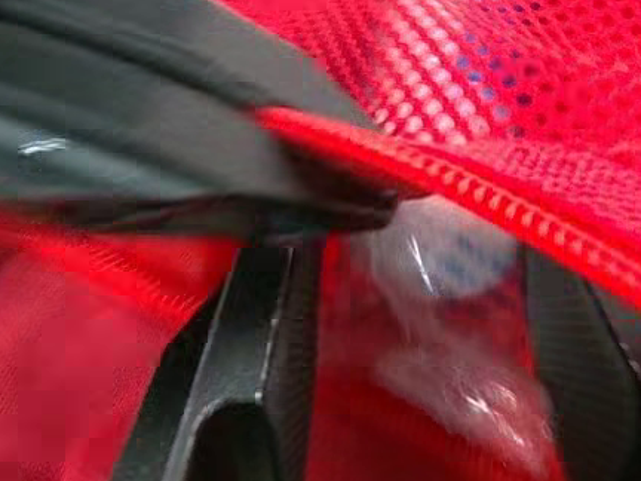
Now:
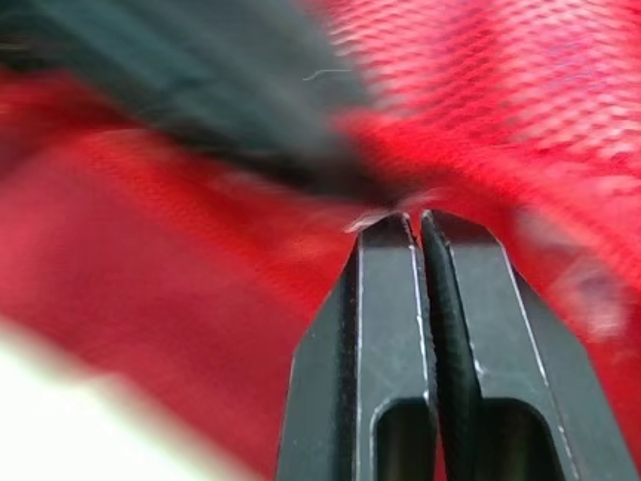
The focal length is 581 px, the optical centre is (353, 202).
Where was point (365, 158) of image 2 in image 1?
moved
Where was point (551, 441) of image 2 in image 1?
on the gripper
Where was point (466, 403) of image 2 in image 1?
on the gripper
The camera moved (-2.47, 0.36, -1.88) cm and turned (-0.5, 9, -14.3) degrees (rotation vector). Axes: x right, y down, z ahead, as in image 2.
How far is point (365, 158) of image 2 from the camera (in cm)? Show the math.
Match in image 1: it moved, so can't triangulate
Estimated depth ≈ 10.1 cm
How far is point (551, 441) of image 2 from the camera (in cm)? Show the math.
Match in image 1: it moves with the camera, so can't triangulate
Estimated depth ≈ 5.6 cm
